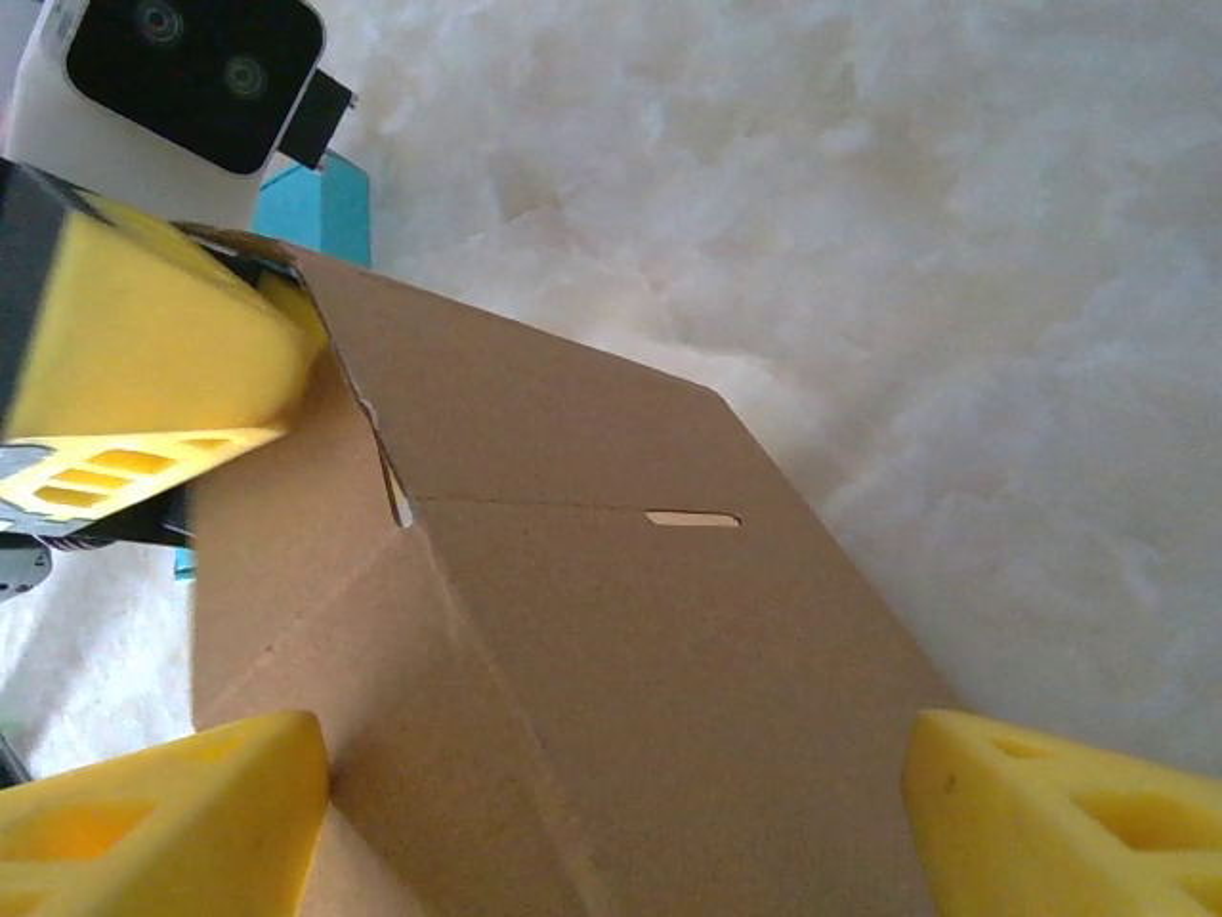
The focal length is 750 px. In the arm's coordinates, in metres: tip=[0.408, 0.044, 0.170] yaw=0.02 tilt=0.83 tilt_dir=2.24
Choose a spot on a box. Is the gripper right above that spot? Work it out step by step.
Box: at (604, 679)
Going straight down, the gripper lands at: (616, 750)
Error right in the image ~ 0.000 m
Error up in the image ~ 0.009 m
Image right, in the arm's axes = (cos(yaw), sin(yaw)) = (cos(0.02), sin(0.02)) = (1.000, 0.020)
Image up, in the arm's axes = (-sin(yaw), cos(yaw)) = (-0.020, 1.000)
Move = error right * image right + error up * image up = 0.000 * (1.000, 0.020) + 0.009 * (-0.020, 1.000) = (0.000, 0.009) m
New position = tip + move = (0.408, 0.044) + (0.000, 0.009) = (0.408, 0.053) m
Length of the move = sqrt(0.000**2 + 0.009**2) = 0.009 m
Lined up (within 0.02 m)? 0.009 < 0.02, so yes
